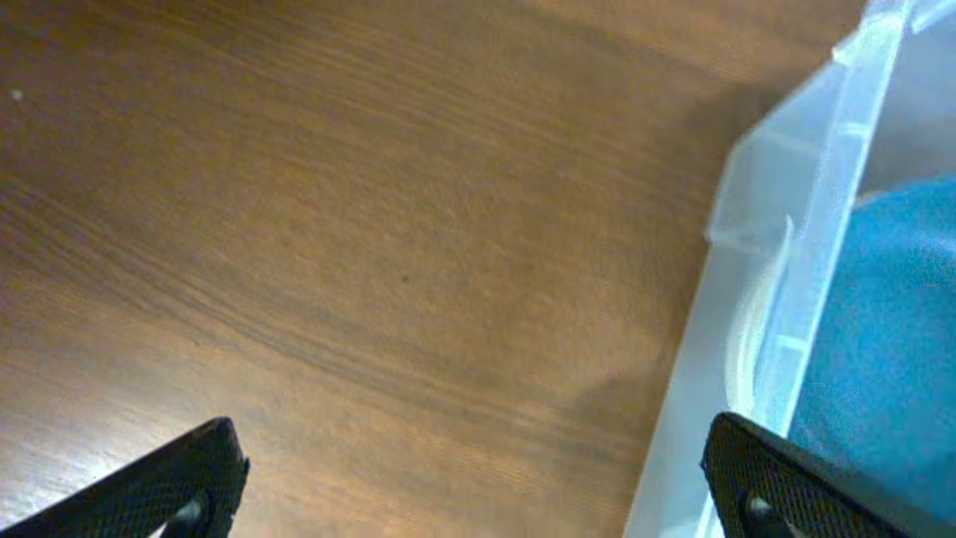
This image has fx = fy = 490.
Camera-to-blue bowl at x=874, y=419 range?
about 27.6 centimeters
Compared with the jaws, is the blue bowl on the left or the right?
right
